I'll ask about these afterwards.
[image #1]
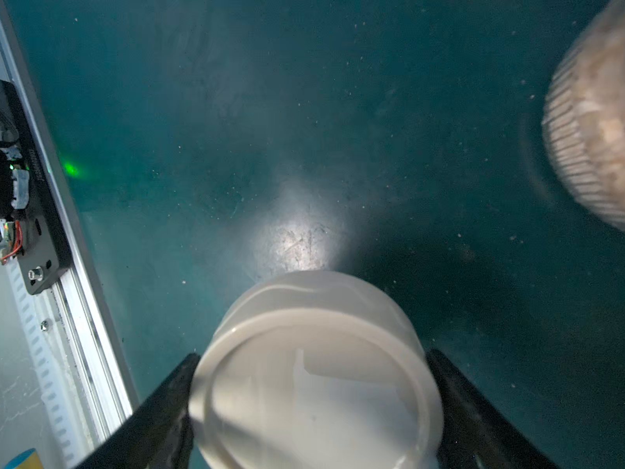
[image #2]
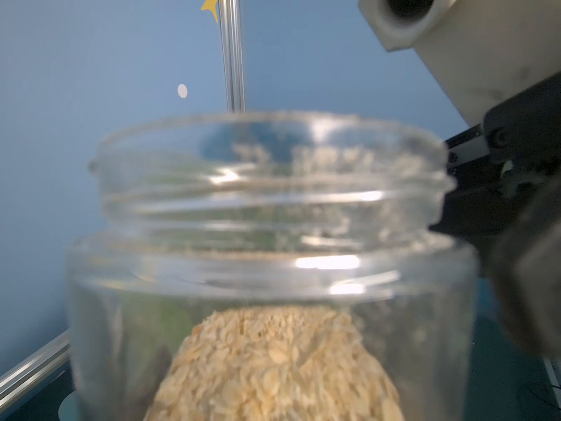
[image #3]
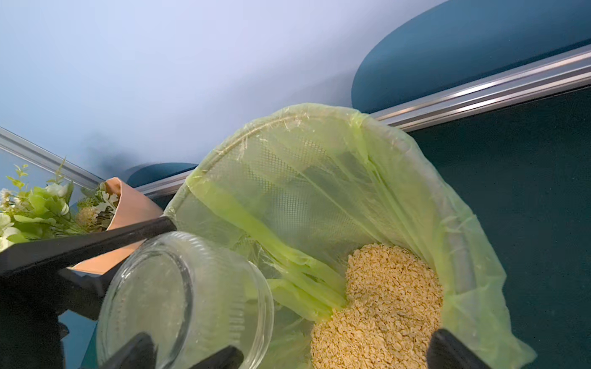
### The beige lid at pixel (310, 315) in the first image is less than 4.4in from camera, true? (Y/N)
Y.

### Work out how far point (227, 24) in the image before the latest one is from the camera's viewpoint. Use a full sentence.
Seen from the camera, point (227, 24) in the image before the latest one lies at a depth of 20.7in.

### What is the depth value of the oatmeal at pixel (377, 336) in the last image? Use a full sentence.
Looking through the camera, the oatmeal at pixel (377, 336) in the last image is about 13.9in away.

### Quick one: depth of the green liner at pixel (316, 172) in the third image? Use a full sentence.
In camera coordinates, the green liner at pixel (316, 172) in the third image has a depth of 11.2in.

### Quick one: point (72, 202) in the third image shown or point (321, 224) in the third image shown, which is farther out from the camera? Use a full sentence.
When point (321, 224) in the third image shown and point (72, 202) in the third image shown are compared by camera distance, the farther is point (72, 202) in the third image shown.

